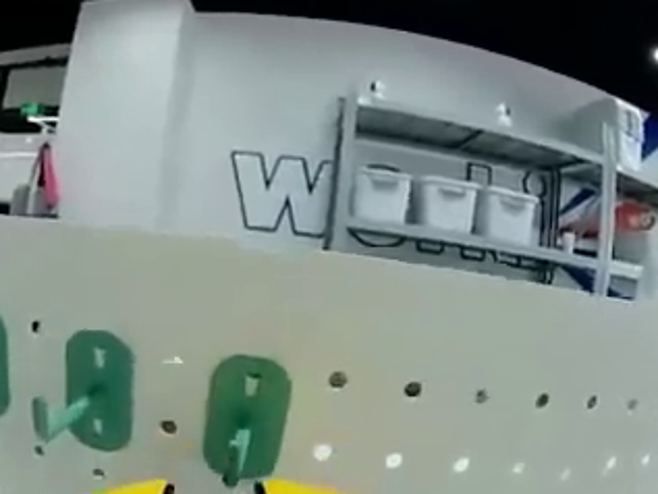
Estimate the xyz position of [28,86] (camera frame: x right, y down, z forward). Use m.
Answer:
(-2.363, -1.410, 2.814)

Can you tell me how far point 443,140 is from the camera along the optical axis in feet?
7.796

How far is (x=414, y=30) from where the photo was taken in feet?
8.537

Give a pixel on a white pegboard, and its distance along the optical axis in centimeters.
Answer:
[416, 451], 13.5 centimeters

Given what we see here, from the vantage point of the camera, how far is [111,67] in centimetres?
220.0

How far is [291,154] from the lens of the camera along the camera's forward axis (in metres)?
2.559

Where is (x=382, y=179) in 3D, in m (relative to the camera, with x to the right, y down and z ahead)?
(0.259, -0.312, 2.034)

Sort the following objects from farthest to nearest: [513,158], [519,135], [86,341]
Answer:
1. [513,158]
2. [519,135]
3. [86,341]

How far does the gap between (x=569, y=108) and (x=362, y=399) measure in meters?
3.343

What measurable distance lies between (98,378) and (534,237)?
115.42 inches

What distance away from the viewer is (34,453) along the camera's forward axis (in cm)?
12.5

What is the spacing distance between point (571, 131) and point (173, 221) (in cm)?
278.2

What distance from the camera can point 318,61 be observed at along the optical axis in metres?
2.574

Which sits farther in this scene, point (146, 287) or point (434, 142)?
point (434, 142)

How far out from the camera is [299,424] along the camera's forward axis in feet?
0.431

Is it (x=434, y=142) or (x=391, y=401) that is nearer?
(x=391, y=401)

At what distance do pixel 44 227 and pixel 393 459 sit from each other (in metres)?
0.141

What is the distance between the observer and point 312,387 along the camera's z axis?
13.1 cm
